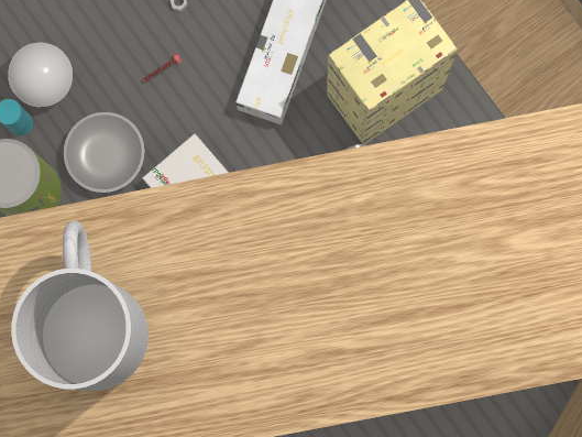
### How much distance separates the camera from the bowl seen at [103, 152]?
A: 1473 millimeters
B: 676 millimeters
A

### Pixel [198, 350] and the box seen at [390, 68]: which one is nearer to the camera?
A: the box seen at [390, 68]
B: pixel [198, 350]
B

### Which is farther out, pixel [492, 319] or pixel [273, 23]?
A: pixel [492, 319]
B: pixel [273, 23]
B

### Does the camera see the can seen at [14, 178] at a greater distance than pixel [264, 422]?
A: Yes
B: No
A

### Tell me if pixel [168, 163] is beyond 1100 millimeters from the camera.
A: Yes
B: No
A

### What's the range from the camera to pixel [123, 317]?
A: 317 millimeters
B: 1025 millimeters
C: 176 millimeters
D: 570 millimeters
B

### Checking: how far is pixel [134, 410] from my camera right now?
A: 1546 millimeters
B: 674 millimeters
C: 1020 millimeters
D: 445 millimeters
C

